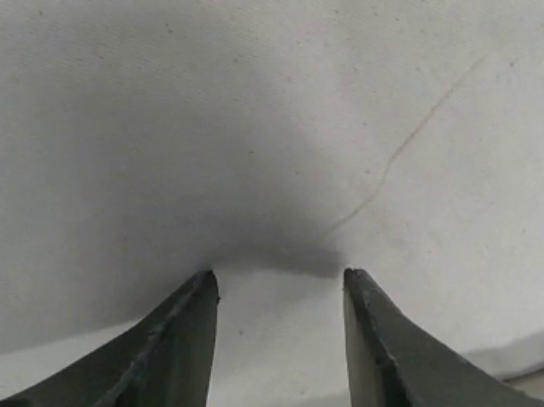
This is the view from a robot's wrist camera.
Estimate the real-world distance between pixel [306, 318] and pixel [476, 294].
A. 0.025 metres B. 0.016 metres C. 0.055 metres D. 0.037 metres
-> C
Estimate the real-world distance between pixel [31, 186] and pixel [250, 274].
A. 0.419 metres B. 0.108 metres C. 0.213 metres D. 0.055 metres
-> D
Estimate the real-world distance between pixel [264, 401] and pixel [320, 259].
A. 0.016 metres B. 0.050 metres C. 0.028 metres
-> B
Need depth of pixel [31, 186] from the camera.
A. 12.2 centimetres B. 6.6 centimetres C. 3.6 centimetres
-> A
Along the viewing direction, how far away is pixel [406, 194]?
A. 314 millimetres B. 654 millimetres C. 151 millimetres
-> C
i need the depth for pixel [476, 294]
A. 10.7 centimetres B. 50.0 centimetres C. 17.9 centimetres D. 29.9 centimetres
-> C
